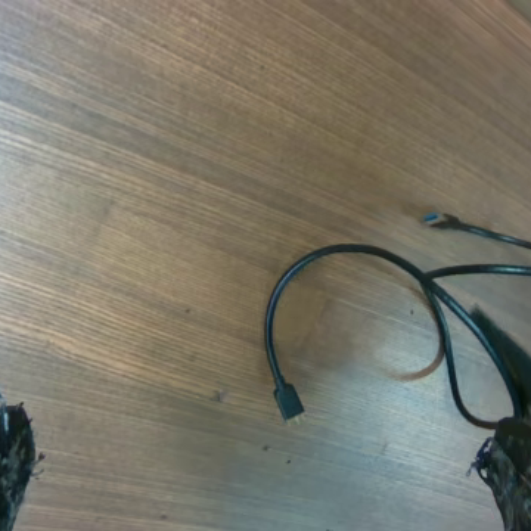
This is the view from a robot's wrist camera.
Q: What forward advance puts the fingertips level with the small plug at (x=285, y=393)?
A) 4.5 in
B) 7.9 in
A: B
Q: Exercise: find the lateral displacement from the fingertips to the small plug at (x=285, y=393).
A: Right by 0.5 in.
